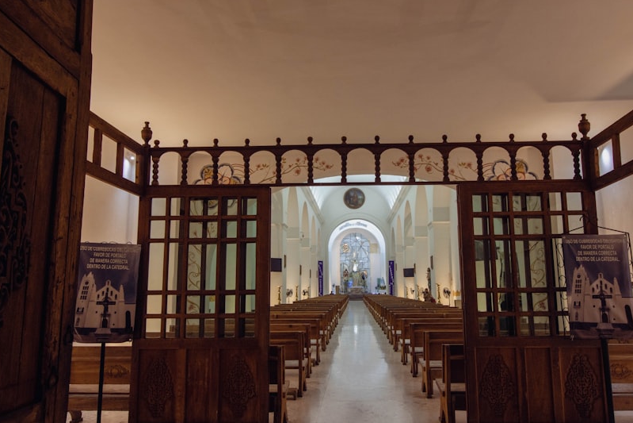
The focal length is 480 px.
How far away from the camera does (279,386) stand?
16.7 feet

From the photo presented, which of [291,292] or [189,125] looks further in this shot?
[291,292]

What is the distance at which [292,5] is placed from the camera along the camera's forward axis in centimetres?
443

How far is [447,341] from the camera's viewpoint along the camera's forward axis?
21.9 ft

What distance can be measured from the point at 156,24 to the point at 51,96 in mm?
3209

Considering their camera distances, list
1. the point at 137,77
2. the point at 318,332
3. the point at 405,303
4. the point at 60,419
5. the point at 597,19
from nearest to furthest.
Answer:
the point at 60,419, the point at 597,19, the point at 137,77, the point at 318,332, the point at 405,303

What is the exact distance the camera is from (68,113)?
197 centimetres

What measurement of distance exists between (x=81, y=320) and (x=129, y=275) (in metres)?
0.60

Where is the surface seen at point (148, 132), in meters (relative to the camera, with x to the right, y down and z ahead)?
(-1.86, -0.88, 5.39)

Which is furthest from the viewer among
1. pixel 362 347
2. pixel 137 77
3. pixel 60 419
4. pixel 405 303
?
pixel 405 303

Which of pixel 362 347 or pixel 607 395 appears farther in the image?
pixel 362 347

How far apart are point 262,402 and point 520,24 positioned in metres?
4.63

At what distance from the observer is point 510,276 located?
5.07m

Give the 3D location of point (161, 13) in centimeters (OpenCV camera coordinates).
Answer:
(-146, -186, 456)

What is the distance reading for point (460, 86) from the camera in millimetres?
6174

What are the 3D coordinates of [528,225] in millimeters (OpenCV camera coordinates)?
(2322, 156, 5165)

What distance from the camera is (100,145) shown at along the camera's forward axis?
4.58 meters

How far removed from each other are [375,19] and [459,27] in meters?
0.86

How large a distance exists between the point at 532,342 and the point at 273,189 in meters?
9.51

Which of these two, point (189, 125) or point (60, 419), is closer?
point (60, 419)

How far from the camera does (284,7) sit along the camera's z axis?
4.45 metres

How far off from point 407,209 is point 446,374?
742 inches

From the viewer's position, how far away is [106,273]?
4.91 metres
